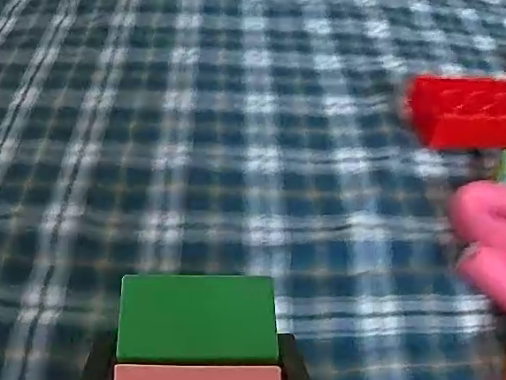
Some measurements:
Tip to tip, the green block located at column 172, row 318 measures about 3.2 cm.
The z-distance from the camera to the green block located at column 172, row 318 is 10.8 cm.
